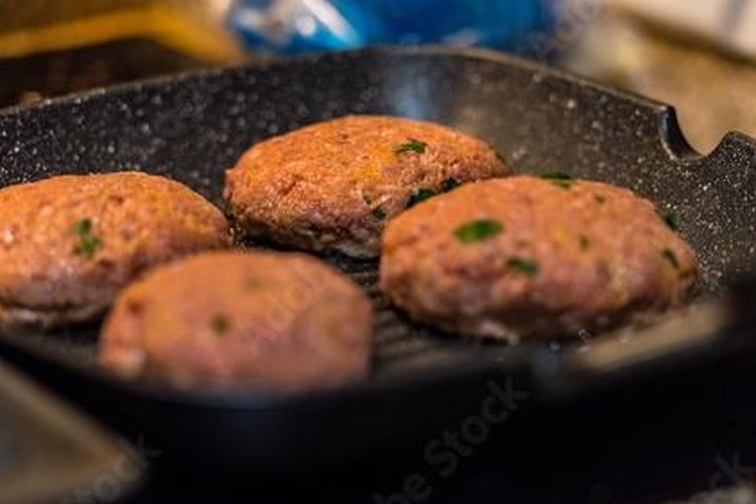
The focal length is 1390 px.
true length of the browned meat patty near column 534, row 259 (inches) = 3.9
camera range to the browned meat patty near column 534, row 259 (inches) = 17.1
